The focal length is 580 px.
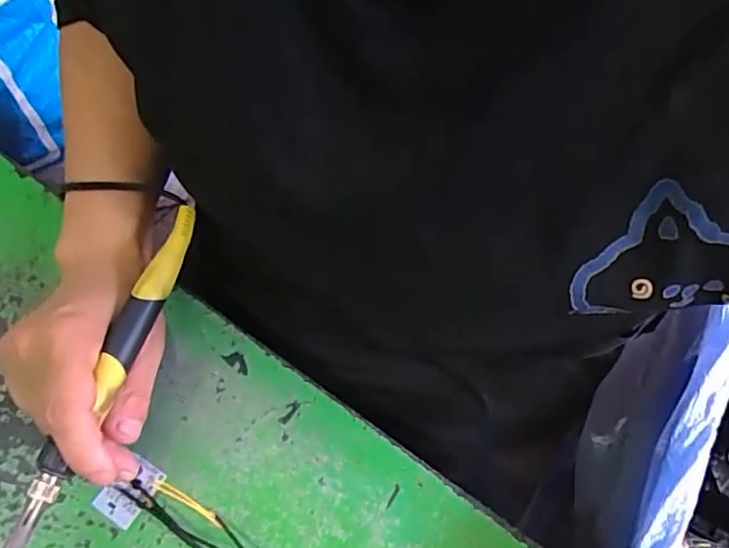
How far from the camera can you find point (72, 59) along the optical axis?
1.221 feet

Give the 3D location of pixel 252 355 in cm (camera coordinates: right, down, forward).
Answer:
(-6.8, 4.9, 35.0)

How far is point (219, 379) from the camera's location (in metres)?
0.34

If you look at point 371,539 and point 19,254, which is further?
point 19,254

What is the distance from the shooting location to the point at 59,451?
0.863 feet

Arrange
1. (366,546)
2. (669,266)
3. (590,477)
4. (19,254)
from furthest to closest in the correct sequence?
(590,477) > (19,254) > (366,546) > (669,266)

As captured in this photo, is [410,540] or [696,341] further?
[696,341]

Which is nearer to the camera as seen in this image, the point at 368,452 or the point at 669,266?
the point at 669,266

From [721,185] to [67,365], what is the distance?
275 millimetres

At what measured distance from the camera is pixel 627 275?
21.0 centimetres

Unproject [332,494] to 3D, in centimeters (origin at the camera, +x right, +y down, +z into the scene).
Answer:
(-1.7, 11.9, 31.2)

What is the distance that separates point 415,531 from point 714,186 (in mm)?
220

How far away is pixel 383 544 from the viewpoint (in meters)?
0.30

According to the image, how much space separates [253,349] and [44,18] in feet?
2.07

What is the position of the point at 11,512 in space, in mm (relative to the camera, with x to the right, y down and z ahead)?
(-185, 125, 305)

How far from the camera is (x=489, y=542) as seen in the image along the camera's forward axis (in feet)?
0.99

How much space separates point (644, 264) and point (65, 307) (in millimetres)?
264

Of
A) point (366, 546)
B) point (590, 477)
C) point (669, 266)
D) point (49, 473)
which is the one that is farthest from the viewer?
point (590, 477)

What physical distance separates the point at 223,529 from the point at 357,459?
0.08 metres

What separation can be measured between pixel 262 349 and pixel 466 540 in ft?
0.52

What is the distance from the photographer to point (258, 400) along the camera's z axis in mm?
336

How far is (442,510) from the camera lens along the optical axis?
0.31 meters

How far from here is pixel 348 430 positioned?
1.082ft
